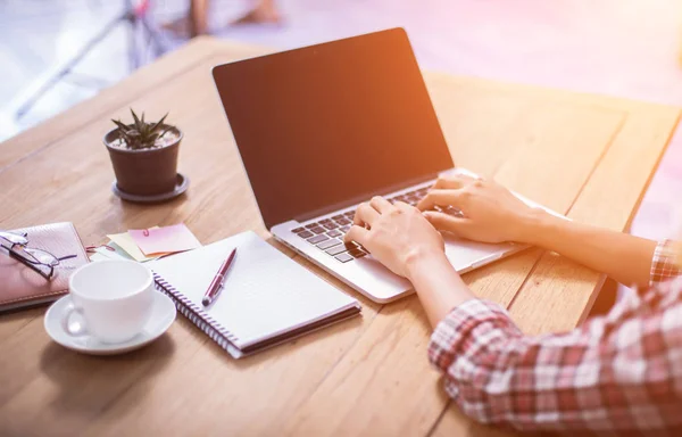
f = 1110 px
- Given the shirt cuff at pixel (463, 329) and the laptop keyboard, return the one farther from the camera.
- the laptop keyboard
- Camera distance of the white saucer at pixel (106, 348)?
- 1.13 meters
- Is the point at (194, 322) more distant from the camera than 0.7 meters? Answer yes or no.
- yes
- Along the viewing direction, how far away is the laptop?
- 1.48 meters
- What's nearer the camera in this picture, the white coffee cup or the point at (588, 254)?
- the white coffee cup
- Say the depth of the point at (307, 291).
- 1.25 meters
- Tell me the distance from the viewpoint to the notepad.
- 1.24 meters
